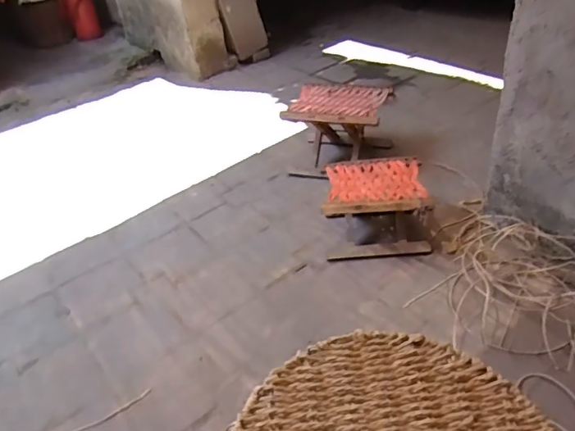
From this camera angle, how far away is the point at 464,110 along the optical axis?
1.852 metres

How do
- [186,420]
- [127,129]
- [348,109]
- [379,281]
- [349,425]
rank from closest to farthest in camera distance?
[349,425]
[186,420]
[379,281]
[348,109]
[127,129]

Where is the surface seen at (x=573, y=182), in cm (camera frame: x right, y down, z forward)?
(69.8, -8.1, 117.3)

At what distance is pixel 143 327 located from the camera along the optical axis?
49.77 inches

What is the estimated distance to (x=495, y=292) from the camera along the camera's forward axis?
4.024 ft

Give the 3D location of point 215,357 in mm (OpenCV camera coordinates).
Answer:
(-168, 333, 1156)

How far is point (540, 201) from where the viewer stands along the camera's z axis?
1265mm

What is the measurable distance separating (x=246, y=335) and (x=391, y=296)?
38.0cm

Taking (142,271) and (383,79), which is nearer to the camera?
(142,271)

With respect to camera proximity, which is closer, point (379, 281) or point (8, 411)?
point (8, 411)

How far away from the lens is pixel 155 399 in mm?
1075

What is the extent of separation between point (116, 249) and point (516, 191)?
1164 mm

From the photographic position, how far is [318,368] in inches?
16.94

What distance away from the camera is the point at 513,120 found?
121.5cm

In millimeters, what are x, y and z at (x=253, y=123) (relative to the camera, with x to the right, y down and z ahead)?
(-153, -414, 2208)

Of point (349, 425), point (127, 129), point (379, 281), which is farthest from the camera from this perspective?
point (127, 129)

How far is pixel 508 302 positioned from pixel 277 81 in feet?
6.134

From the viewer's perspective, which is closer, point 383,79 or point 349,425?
point 349,425

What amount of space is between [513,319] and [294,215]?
0.722m

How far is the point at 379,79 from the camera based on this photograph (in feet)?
8.191

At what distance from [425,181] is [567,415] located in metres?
0.956

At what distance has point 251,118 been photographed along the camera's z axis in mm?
2252

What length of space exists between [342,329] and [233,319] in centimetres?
28.1
